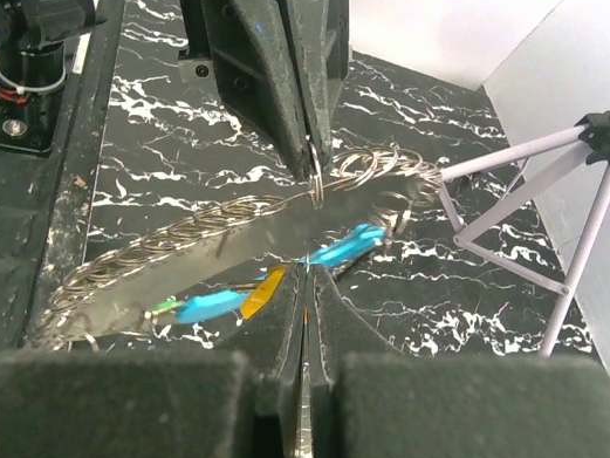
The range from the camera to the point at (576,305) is 0.72 meters.
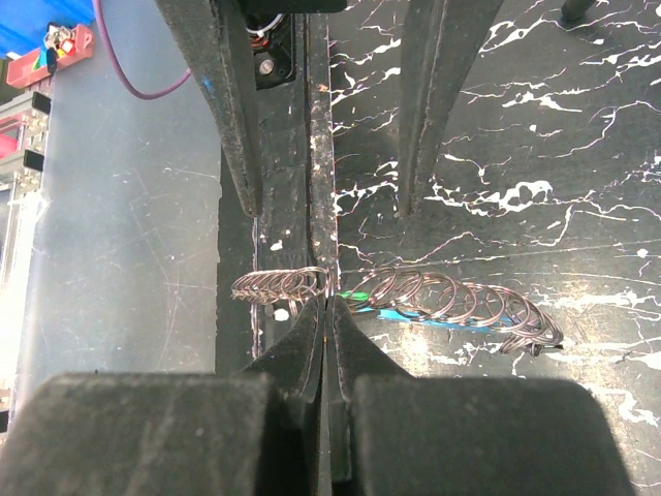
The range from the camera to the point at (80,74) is 0.68 meters.
